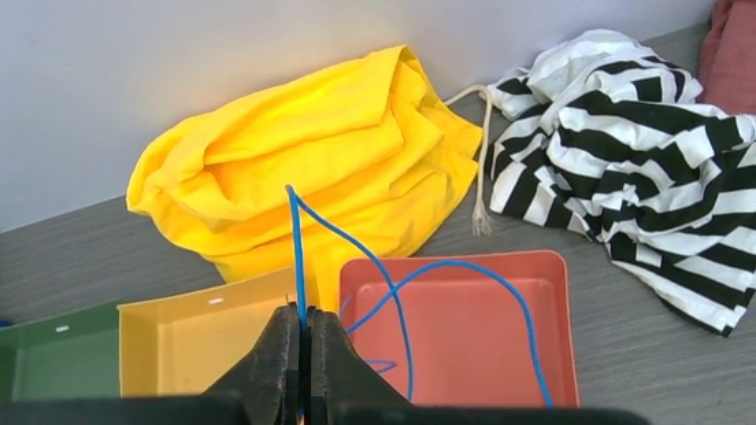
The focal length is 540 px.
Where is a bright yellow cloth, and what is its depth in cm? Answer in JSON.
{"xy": [359, 133], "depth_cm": 45.3}
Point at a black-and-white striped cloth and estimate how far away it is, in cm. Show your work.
Pixel: (611, 156)
Edge pixels: (594, 241), (687, 73)
Size in pixels = √((687 - 594)² + (241 - 73)²) = 192 px
Real size ≈ 15.5 cm
Depth = focal length × real size / size in pixels = 540 × 15.5 / 192 = 43.6 cm
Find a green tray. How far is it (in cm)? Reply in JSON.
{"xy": [60, 357], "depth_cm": 58.8}
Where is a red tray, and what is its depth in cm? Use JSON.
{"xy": [469, 332], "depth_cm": 47.0}
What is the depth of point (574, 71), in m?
0.469
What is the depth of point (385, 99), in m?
0.444
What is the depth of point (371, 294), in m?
0.506
